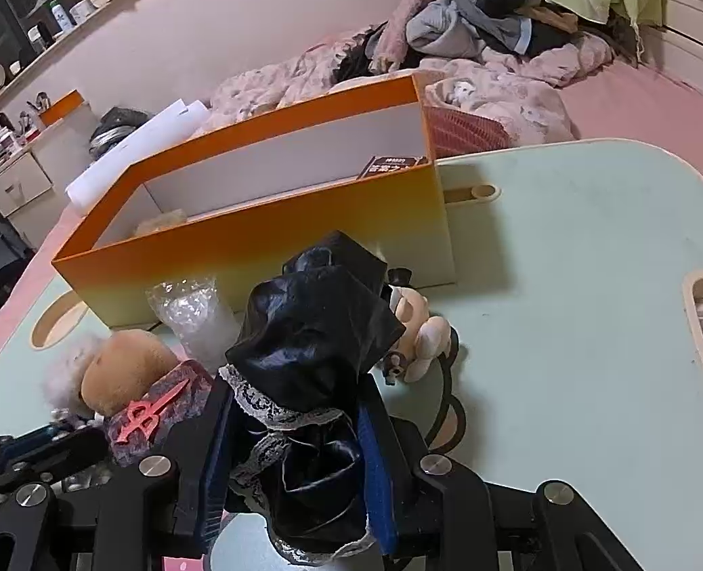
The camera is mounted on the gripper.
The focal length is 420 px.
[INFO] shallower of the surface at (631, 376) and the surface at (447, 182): the surface at (631, 376)
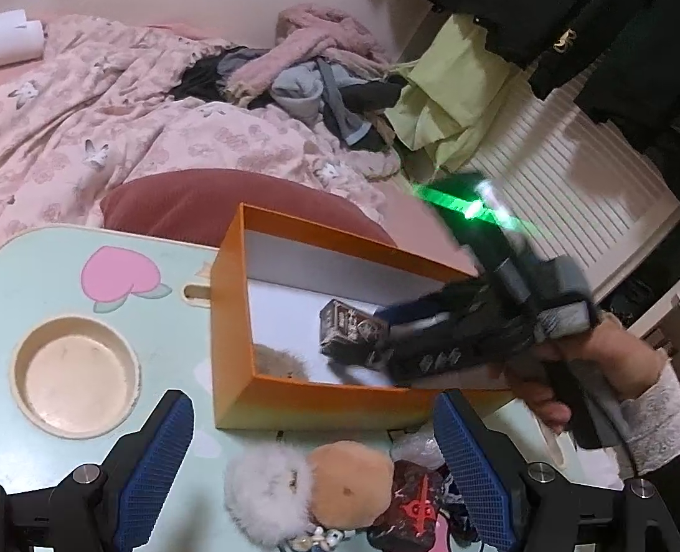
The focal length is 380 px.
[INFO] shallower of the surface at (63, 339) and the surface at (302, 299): the surface at (63, 339)
